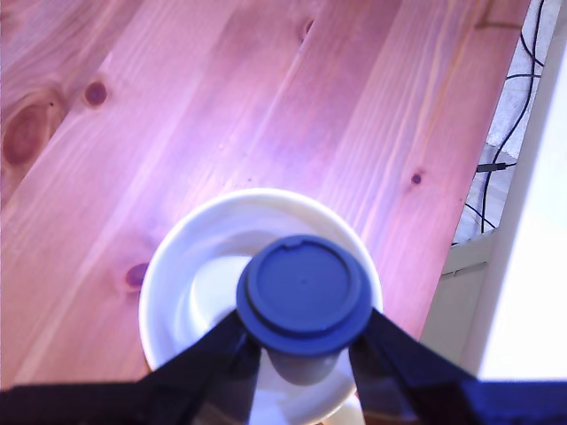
From the lens, the table at pixel x=221, y=107 is about 232 mm away.
Between the surface at x=286, y=251 and the surface at x=128, y=320, the more distant from the lens is the surface at x=128, y=320.
Checking the surface at x=400, y=289 against the surface at x=356, y=271, the one with less depth is the surface at x=356, y=271.
The distance between the lens and the surface at x=232, y=343 is 97 mm.
As the crow flies, the surface at x=286, y=251 to the round dark blue capsule at pixel x=305, y=291 is 13 mm.
The estimated depth of the round dark blue capsule at pixel x=305, y=291 from the camera is 100 mm.
The surface at x=223, y=58 lies at roughly 239 mm from the camera.
The range from the camera to the surface at x=341, y=50 is 254 mm.
